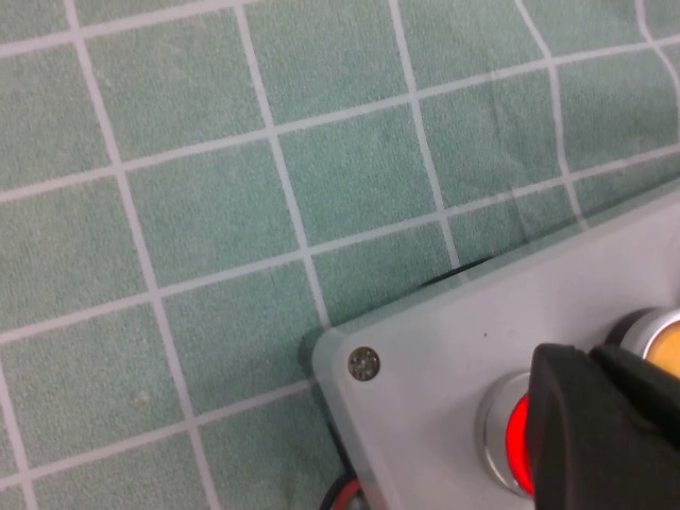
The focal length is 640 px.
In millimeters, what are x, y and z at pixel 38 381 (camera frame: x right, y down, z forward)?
(-83, 34, 184)

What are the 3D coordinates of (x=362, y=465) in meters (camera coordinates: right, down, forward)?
(0.007, 0.046, 0.147)

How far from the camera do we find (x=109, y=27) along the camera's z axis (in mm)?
195

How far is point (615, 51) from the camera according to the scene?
0.224 meters

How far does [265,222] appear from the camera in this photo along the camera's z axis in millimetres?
198

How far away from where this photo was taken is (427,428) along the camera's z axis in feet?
0.442

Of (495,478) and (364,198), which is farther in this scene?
(364,198)

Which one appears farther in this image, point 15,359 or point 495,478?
point 15,359

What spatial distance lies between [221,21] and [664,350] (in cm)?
15.4

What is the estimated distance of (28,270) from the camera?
18.6cm

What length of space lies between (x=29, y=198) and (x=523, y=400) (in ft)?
0.479

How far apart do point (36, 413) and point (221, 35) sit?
4.89 inches

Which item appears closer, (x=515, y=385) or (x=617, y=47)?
(x=515, y=385)

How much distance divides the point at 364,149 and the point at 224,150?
44 mm

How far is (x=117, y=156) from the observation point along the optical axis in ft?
0.631

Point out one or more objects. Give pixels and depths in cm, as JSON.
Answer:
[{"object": "red button", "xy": [514, 438], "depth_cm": 12.6}]

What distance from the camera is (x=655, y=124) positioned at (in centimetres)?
22.4

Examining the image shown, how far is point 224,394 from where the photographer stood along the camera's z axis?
0.192 meters
